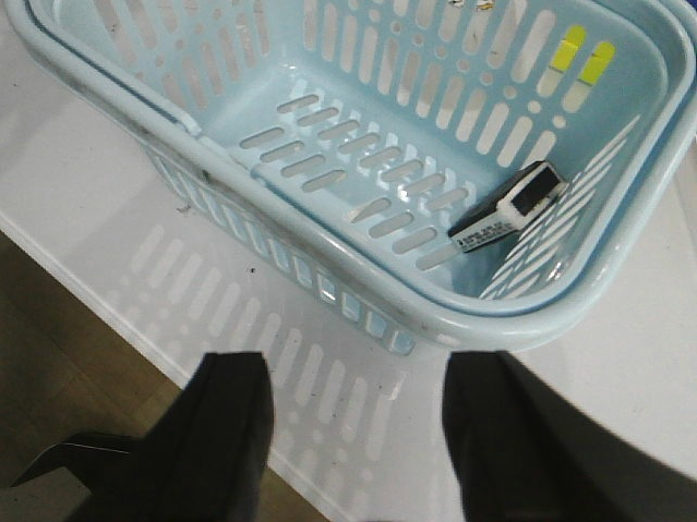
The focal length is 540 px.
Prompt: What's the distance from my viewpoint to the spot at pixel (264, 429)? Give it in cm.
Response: It's roughly 10.5 cm from the lens.

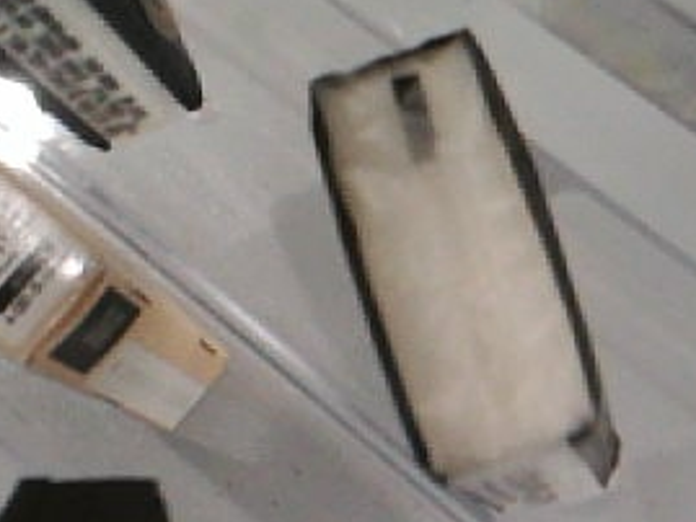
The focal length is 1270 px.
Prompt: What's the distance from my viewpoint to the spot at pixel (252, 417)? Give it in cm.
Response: It's roughly 30.9 cm from the lens.

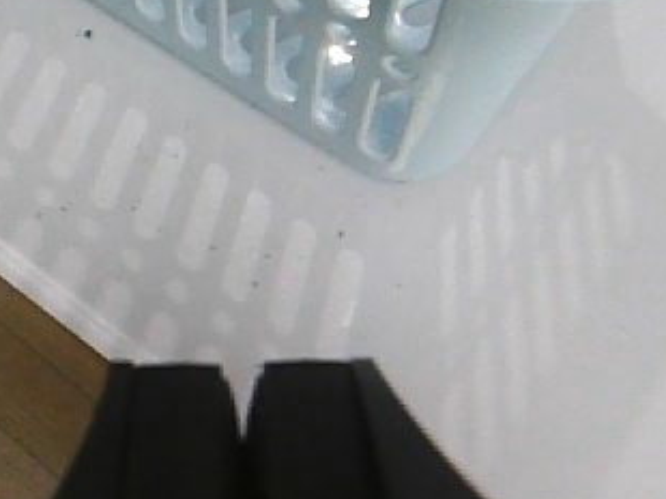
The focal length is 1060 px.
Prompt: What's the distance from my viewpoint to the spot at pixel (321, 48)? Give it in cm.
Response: It's roughly 31.9 cm from the lens.

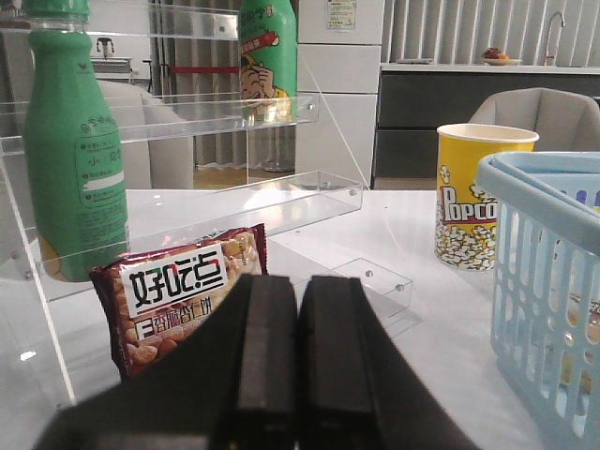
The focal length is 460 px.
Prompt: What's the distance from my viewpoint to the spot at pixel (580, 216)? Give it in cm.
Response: It's roughly 26.0 cm from the lens.

